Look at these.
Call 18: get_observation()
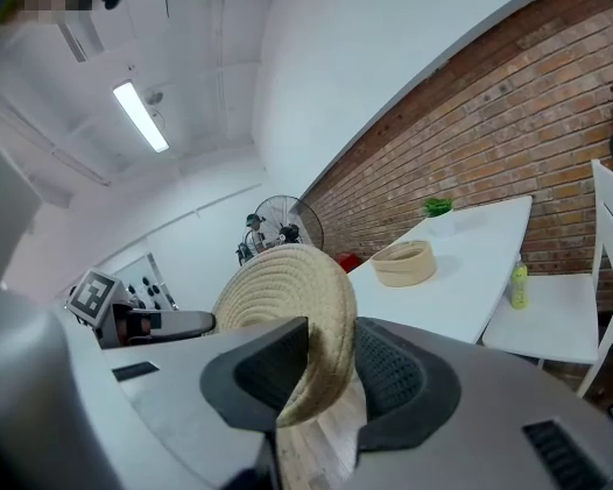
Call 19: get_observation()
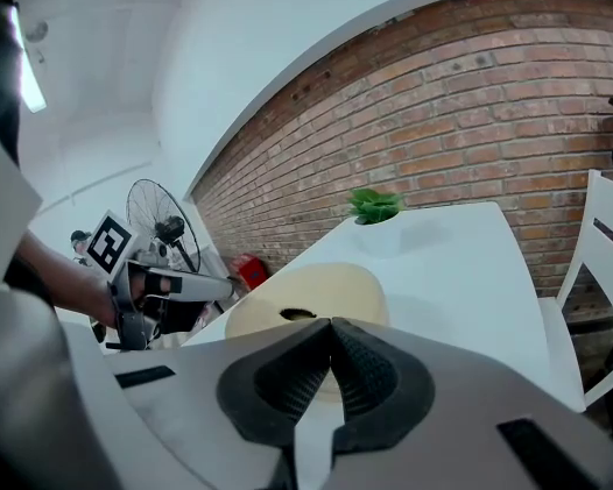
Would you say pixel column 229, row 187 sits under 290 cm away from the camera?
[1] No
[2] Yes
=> 2
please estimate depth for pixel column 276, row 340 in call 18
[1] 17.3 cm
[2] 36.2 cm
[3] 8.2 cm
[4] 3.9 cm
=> 3
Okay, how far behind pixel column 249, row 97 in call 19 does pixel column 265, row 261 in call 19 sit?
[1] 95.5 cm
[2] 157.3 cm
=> 1
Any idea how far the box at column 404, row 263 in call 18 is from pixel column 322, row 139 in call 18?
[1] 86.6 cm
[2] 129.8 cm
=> 2
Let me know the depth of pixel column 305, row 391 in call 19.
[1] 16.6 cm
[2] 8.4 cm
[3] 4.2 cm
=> 2
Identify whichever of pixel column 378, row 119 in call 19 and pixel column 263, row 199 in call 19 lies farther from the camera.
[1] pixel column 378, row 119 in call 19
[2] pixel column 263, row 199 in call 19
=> 2
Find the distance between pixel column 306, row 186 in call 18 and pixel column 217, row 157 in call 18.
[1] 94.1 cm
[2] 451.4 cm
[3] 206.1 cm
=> 3
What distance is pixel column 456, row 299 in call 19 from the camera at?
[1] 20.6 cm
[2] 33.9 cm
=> 1
